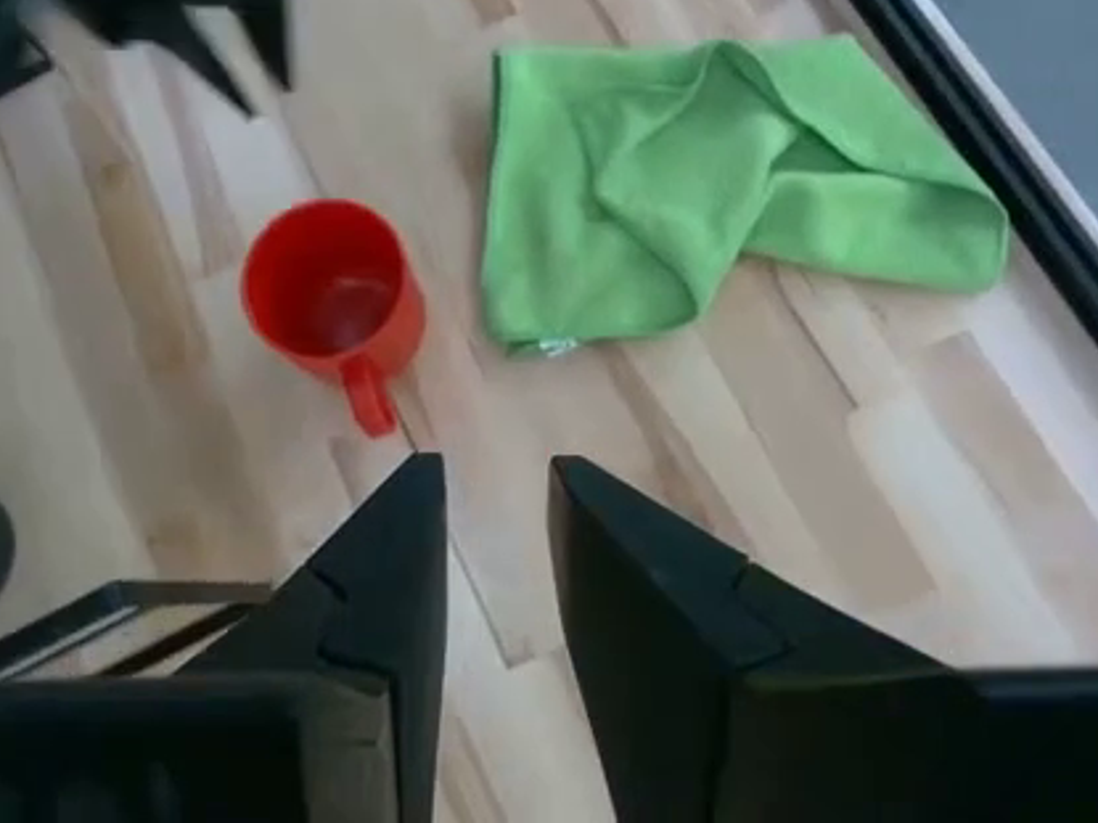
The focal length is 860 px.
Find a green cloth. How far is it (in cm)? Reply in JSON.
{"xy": [713, 152], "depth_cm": 49.3}
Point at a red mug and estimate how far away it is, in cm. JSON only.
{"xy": [329, 292], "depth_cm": 51.5}
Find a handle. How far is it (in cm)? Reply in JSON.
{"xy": [366, 387], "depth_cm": 45.0}
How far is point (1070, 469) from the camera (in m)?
0.443
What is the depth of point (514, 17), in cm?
56.2
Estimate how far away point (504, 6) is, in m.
0.565
